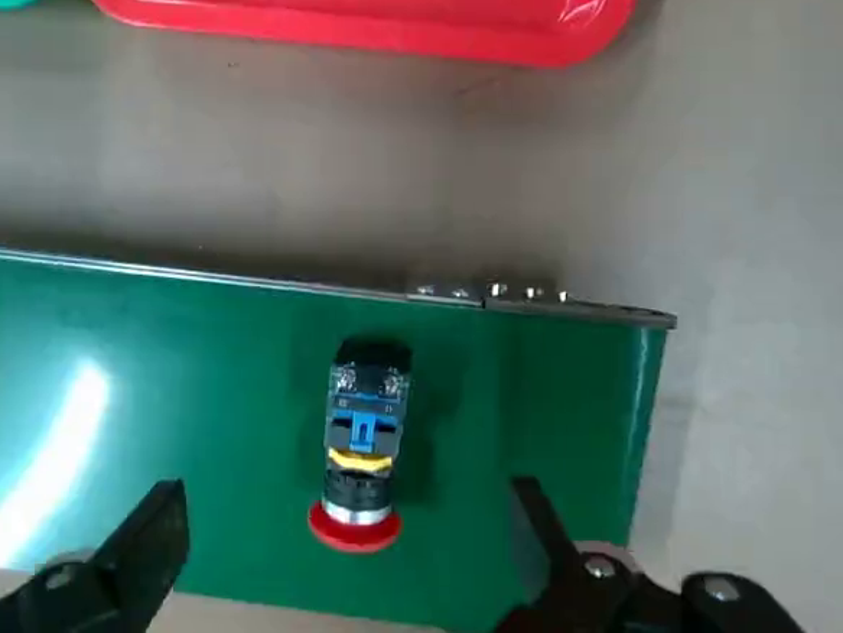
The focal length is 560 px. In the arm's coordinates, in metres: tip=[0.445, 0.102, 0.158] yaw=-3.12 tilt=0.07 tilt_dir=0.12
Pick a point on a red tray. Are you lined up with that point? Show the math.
Red tray: pixel (504, 0)
Where the gripper would land: (370, 417)
Gap right in the picture ≈ 0.060 m
Gap up in the picture ≈ 0.182 m
Picture right, in the arm's axes = (cos(yaw), sin(yaw)) = (cos(-3.12), sin(-3.12)) = (-1.000, -0.022)
Picture up, in the arm's axes = (-sin(yaw), cos(yaw)) = (0.022, -1.000)
Move = gap right · picture right + gap up · picture up = 0.060 · (-1.000, -0.022) + 0.182 · (0.022, -1.000) = (-0.056, -0.183) m
New position = tip + move = (0.445, 0.102) + (-0.056, -0.183) = (0.389, -0.081) m
Length of the move = √((-0.056)² + (-0.183)²) = 0.191 m
Lined up (within 0.02 m)? 0.191 ≥ 0.02, so no
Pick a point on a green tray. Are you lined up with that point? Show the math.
Green tray: pixel (81, 380)
Where the gripper would land: (370, 417)
Gap right in the picture ≈ -0.133 m
Gap up in the picture ≈ 0.003 m
Picture right, in the arm's axes = (cos(yaw), sin(yaw)) = (cos(-3.12), sin(-3.12)) = (-1.000, -0.022)
Picture up, in the arm's axes = (-sin(yaw), cos(yaw)) = (0.022, -1.000)
Move = gap right · picture right + gap up · picture up = -0.133 · (-1.000, -0.022) + 0.003 · (0.022, -1.000) = (0.133, 0.000) m
New position = tip + move = (0.445, 0.102) + (0.133, 0.000) = (0.578, 0.102) m
Length of the move = √(0.133² + 0.000²) = 0.133 m
Lined up (within 0.02 m)? 0.133 ≥ 0.02, so no
